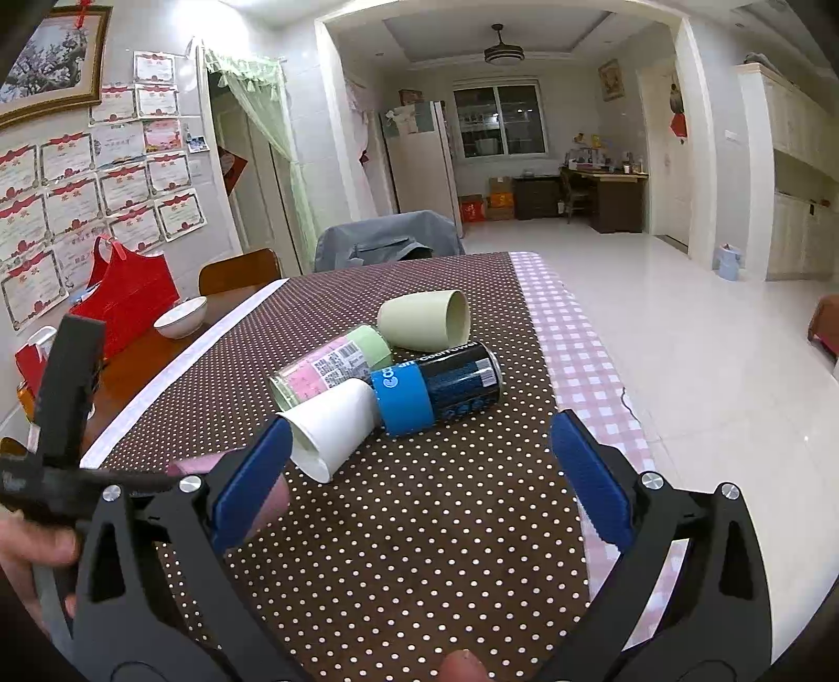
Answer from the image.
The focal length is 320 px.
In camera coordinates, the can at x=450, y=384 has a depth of 27.6 cm.
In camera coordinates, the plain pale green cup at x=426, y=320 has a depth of 38.0 cm.
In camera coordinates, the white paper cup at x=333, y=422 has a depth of 25.4 cm.
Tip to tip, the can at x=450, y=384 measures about 11.2 cm.
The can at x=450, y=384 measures 6.3 cm across.
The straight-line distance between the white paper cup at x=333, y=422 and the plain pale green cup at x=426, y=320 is 17.2 cm.
